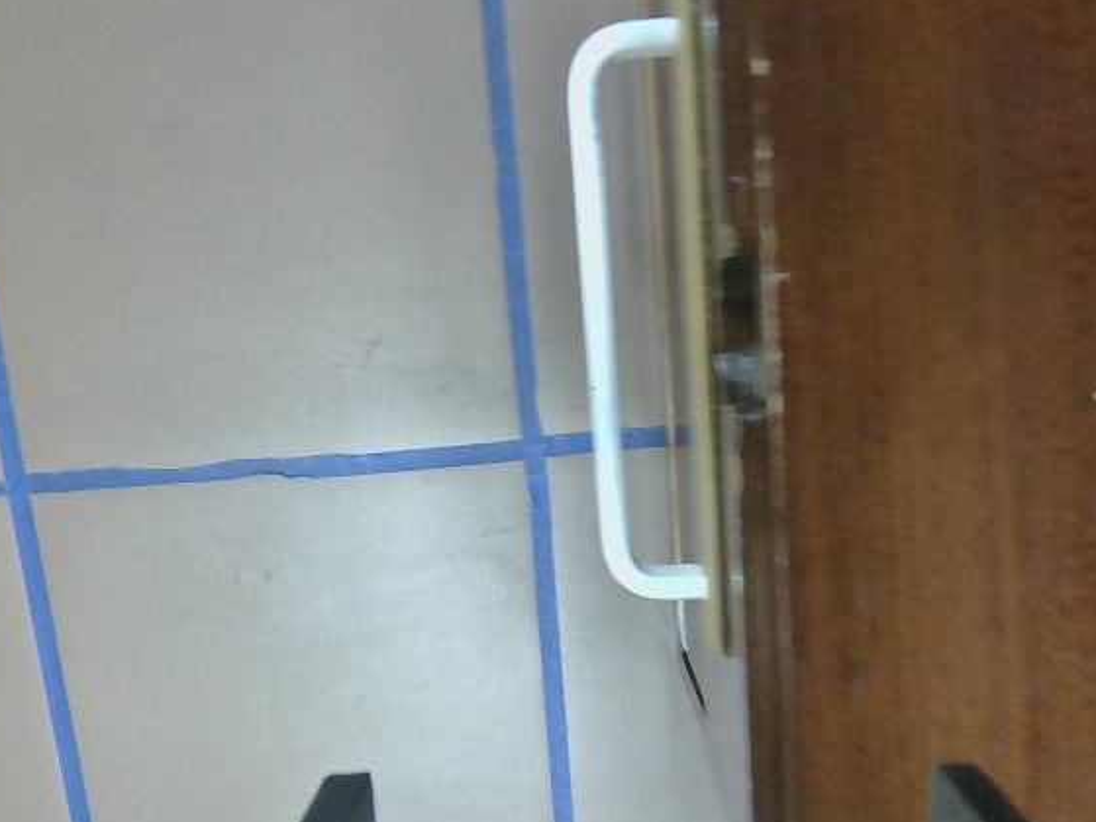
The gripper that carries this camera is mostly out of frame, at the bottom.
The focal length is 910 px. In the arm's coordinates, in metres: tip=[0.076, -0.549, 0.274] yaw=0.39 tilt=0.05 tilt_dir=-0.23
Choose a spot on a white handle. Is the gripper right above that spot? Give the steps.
White handle: pixel (655, 36)
Where the gripper would land: (579, 499)
Offset right in the image ≈ 0.018 m
Offset up in the image ≈ 0.160 m
Image right, in the arm's axes = (cos(yaw), sin(yaw)) = (cos(0.39), sin(0.39)) = (0.925, 0.380)
Image up, in the arm's axes = (-sin(yaw), cos(yaw)) = (-0.380, 0.925)
Move = offset right × image right + offset up × image up = 0.018 × (0.925, 0.380) + 0.160 × (-0.380, 0.925) = (-0.044, 0.155) m
New position = tip + move = (0.076, -0.549) + (-0.044, 0.155) = (0.032, -0.394) m
Length of the move = √((-0.044)² + 0.155²) = 0.161 m
Lined up (within 0.02 m)? 0.161 ≥ 0.02, so no
